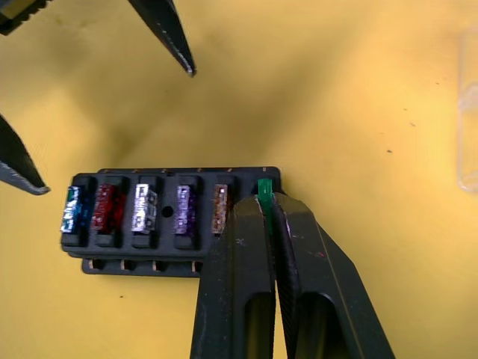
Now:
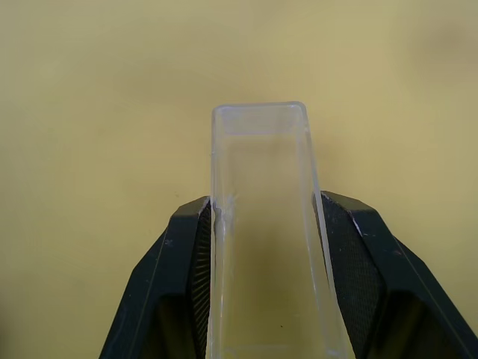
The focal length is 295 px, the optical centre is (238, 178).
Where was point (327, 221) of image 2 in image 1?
on the gripper
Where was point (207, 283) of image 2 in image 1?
on the gripper
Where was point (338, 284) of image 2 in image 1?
on the gripper
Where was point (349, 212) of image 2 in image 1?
on the gripper
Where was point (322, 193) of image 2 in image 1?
on the gripper
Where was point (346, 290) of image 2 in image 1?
on the gripper
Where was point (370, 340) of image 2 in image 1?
on the gripper
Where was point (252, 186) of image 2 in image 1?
out of view
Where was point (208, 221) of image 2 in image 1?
on the gripper
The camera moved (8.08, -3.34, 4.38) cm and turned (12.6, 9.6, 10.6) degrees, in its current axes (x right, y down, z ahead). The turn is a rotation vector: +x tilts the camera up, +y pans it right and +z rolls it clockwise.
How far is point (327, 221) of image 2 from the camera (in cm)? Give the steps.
Same point in image 1: it moves with the camera, so can't triangulate
Depth ≈ 8.4 cm
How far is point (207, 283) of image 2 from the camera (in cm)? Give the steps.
Same point in image 1: it moves with the camera, so can't triangulate
Depth ≈ 7.4 cm
